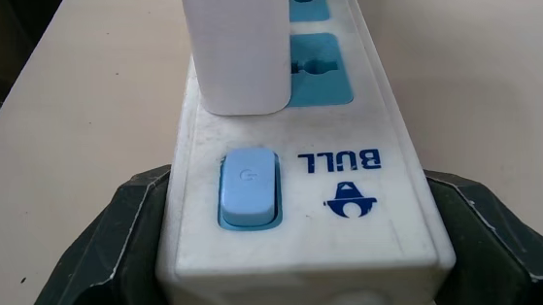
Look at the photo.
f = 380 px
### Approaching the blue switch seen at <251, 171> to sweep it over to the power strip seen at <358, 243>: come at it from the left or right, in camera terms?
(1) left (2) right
1

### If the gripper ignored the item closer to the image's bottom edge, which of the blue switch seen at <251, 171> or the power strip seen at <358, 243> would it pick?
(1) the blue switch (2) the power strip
1

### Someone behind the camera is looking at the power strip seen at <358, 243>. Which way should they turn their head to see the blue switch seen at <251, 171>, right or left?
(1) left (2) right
1

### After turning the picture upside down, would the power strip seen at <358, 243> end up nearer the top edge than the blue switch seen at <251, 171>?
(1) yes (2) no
1

